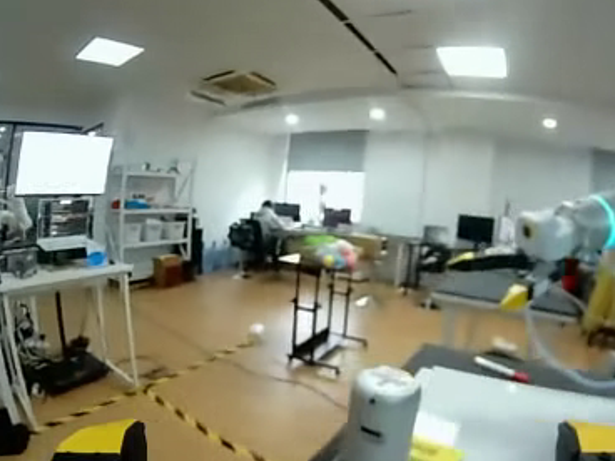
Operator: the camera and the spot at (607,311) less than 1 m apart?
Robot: Nope.
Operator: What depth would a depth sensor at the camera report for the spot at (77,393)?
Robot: 1.63 m.
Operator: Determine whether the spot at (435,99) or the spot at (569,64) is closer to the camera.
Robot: The spot at (569,64).
